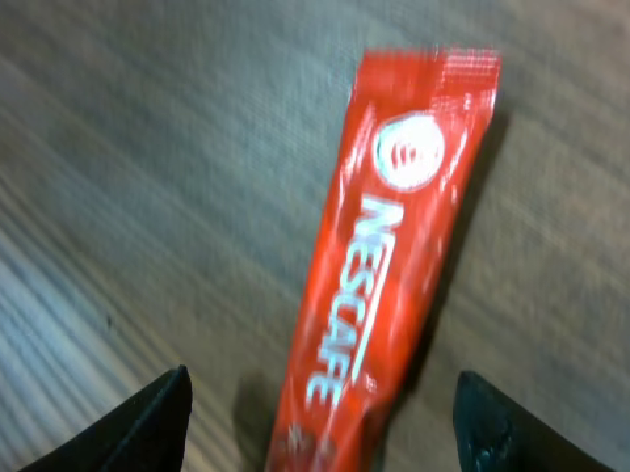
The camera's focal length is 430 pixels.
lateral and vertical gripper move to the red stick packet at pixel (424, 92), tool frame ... right by 0.9 inches, then up by 2.4 inches
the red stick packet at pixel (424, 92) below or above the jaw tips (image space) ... above
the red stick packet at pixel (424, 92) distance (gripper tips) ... 2.7 inches
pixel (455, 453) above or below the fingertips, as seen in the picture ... below
